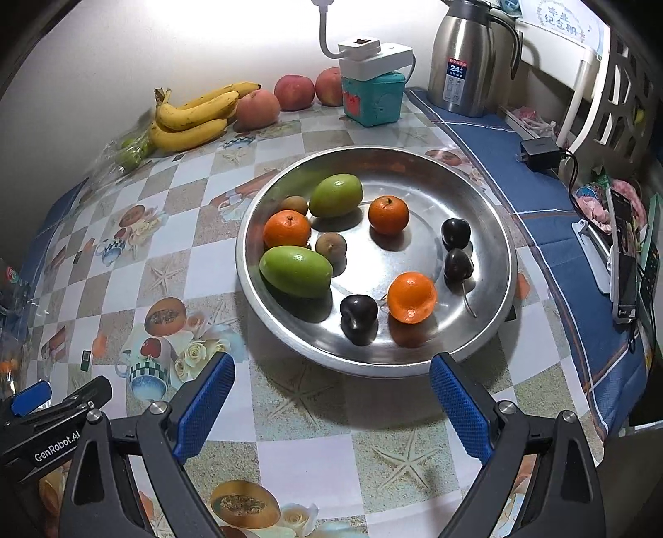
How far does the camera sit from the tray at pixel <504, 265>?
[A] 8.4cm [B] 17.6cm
[B] 17.6cm

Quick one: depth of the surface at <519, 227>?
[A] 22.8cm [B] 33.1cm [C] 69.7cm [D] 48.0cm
[A] 22.8cm

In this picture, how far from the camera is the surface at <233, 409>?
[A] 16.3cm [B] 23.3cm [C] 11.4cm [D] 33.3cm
[A] 16.3cm

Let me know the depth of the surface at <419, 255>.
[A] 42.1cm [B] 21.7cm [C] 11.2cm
[B] 21.7cm

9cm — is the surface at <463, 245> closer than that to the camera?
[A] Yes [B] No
[B] No

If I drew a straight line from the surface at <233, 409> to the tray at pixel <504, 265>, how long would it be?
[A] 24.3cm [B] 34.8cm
[A] 24.3cm

